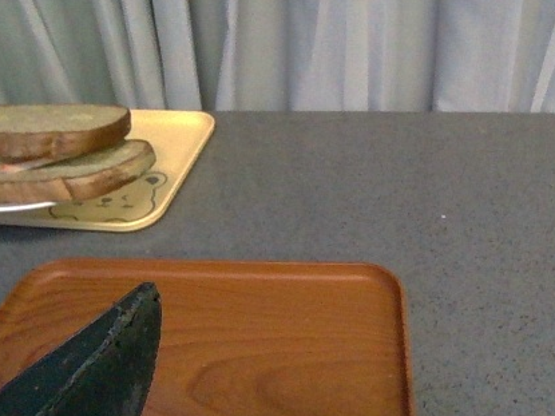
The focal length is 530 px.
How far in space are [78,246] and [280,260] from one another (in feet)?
0.60

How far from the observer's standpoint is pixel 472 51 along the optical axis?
1.918ft

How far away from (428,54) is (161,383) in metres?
0.48

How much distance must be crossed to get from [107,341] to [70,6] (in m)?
0.68

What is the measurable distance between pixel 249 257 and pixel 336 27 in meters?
0.30

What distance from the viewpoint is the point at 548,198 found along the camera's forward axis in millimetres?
495

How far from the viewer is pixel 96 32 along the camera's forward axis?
2.196 feet

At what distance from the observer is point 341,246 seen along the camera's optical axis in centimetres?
46.6

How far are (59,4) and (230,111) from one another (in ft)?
0.79

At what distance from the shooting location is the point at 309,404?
345mm

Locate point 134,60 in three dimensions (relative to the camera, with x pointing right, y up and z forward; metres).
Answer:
(-0.176, 0.183, 0.674)

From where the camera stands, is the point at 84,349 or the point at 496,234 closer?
the point at 84,349

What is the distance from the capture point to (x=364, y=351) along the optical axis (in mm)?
374

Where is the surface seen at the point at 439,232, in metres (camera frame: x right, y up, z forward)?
(0.146, -0.022, 0.471)

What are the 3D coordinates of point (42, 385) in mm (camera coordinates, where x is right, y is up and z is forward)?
(-31, -24, 76)

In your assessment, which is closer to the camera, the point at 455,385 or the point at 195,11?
the point at 455,385

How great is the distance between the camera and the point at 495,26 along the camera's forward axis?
21.87 inches

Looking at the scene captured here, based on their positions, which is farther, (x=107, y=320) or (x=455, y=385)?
(x=455, y=385)

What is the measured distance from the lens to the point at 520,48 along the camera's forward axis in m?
0.57

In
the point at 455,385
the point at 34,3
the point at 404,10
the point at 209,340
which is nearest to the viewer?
the point at 455,385

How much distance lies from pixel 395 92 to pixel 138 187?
0.34 meters

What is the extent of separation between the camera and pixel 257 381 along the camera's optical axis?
0.36 m

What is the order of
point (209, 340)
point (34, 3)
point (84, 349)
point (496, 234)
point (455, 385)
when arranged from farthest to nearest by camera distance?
point (34, 3) → point (496, 234) → point (209, 340) → point (455, 385) → point (84, 349)
